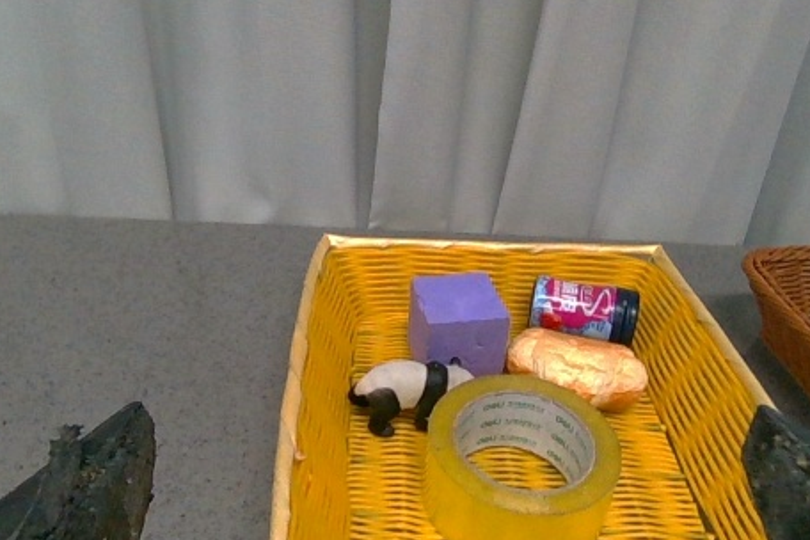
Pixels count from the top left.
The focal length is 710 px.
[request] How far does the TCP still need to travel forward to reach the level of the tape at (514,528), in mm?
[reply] Estimated 183 mm.
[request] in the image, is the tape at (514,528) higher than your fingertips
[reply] No.
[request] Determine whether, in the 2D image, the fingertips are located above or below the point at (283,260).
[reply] The fingertips appear below the point at (283,260) in the 2D image.
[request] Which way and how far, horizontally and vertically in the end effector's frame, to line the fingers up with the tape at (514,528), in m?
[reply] You'd move 0.062 m right and 0.224 m down.
